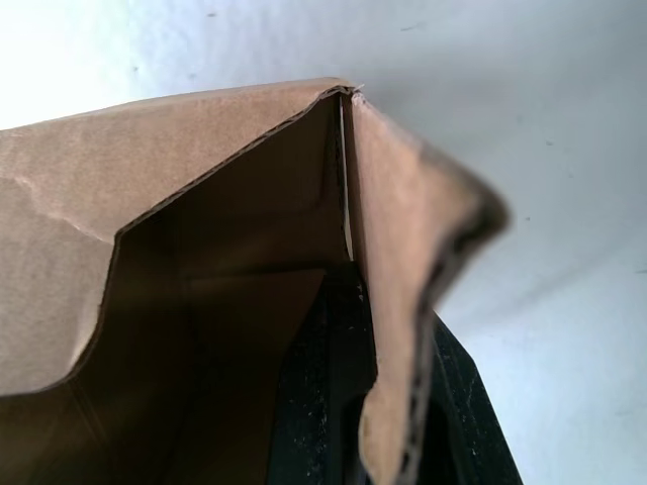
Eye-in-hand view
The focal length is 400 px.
The point at [233, 28] — depth?
Options: 125 mm | 1263 mm | 585 mm | 271 mm
Answer: 125 mm
Estimate how far from the lens the point at [343, 382] is.
Options: 61 mm | 200 mm | 111 mm
Answer: 61 mm
What is the depth value of the point at [302, 387]?
Options: 118 mm | 444 mm | 60 mm | 229 mm
Answer: 60 mm
From where this photo was taken, how far away is the point at [471, 377]?
Options: 184 mm | 110 mm | 65 mm
Answer: 65 mm
How far away from the viewer does the point at [220, 59] sit?
Options: 127 mm | 71 mm
Answer: 127 mm
What's the depth of the point at [466, 49] in this frame?
Options: 130 mm | 46 mm | 92 mm | 65 mm
Answer: 130 mm
Depth of the point at [632, 415] from the viewer?
Options: 85 mm | 182 mm
Answer: 182 mm
